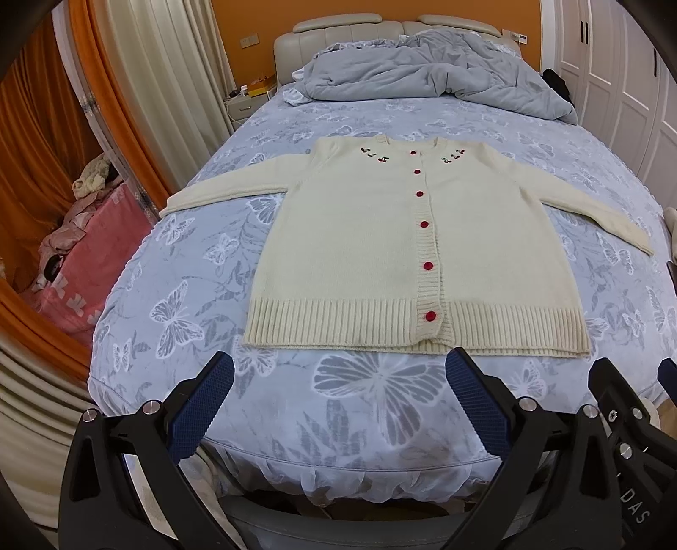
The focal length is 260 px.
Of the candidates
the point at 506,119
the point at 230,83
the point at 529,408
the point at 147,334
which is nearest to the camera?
the point at 529,408

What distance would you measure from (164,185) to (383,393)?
1.41 m

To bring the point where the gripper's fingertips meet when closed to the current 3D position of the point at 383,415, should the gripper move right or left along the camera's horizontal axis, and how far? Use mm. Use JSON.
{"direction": "right", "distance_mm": 47}

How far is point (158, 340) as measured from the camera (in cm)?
32.7

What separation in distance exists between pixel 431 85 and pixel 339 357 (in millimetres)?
1132

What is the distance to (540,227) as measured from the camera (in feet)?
1.17

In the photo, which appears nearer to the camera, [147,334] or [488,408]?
[488,408]

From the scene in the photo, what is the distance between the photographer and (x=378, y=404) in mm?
247

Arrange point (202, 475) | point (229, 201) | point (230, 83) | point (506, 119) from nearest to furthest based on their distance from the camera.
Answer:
point (202, 475), point (229, 201), point (506, 119), point (230, 83)

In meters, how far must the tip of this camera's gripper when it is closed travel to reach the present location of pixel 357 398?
0.16

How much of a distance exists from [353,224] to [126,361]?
445mm

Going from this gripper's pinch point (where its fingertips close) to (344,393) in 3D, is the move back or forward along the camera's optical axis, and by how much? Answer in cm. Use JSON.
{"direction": "forward", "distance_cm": 12.9}

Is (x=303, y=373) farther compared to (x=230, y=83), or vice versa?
(x=230, y=83)

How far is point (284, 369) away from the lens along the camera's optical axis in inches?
11.19

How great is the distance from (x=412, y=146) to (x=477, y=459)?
2.075ft

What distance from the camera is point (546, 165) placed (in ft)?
1.59

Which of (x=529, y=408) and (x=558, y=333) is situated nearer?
(x=529, y=408)

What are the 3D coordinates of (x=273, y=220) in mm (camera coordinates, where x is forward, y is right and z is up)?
(452, -114, 99)

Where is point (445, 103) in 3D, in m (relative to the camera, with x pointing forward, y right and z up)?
(0.816, 0.435, 0.691)

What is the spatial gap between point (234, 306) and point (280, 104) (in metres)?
1.09

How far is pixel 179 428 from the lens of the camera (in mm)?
60

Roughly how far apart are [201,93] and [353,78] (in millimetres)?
1160

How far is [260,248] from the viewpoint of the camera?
411mm

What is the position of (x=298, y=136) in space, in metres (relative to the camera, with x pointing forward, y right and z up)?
(0.699, -0.116, 0.417)

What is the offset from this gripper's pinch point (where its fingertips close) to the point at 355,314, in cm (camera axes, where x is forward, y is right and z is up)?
(17.5, 2.2, -1.2)

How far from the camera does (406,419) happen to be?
23.2 cm

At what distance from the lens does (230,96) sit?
5.350ft
